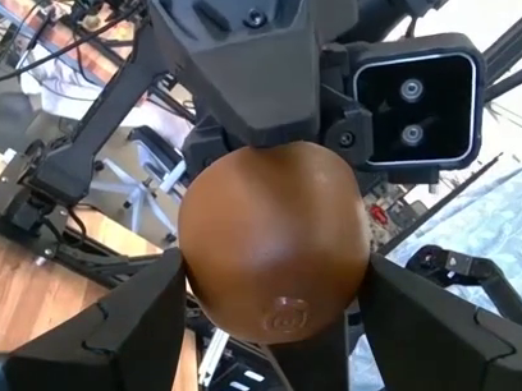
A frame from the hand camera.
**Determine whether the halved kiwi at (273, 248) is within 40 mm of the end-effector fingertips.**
yes

